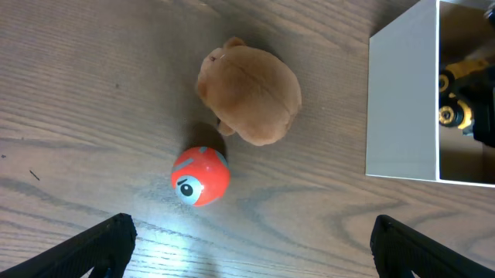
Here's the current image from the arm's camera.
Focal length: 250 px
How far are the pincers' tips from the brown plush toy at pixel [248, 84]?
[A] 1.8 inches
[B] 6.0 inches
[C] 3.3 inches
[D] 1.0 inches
[B]
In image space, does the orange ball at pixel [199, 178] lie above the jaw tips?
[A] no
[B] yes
[B]
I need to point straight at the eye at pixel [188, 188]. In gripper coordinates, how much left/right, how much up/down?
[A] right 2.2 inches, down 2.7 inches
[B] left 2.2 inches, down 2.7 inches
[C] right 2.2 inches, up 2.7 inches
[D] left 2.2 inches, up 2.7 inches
[B]
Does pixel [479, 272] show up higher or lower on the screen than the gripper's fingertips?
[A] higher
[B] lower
[B]
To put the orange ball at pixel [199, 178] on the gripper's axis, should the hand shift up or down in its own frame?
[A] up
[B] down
[B]
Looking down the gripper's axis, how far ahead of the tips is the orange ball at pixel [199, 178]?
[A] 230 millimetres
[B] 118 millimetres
[B]
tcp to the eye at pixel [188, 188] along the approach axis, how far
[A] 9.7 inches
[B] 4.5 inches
[B]
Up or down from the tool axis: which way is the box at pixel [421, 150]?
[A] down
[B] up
[A]
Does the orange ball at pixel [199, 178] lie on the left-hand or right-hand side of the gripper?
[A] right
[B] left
[B]
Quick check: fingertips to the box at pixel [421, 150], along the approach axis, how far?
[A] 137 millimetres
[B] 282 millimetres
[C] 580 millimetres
[A]
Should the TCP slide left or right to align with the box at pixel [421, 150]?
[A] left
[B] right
[B]
